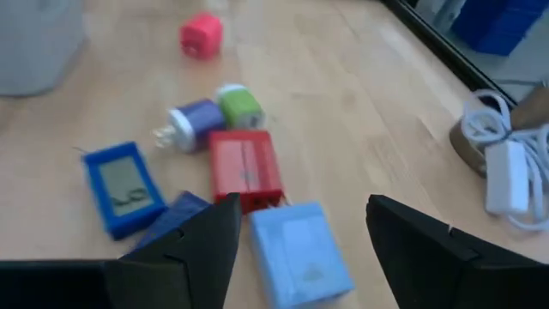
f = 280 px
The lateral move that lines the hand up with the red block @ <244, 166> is 3.2 cm left.
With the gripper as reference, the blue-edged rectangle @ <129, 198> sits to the left.
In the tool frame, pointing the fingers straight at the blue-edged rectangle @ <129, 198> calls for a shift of 10.3 cm left and 3.0 cm down.
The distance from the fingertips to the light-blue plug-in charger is 5.7 cm.
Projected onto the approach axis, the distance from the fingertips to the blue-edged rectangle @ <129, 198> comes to 5.7 cm.
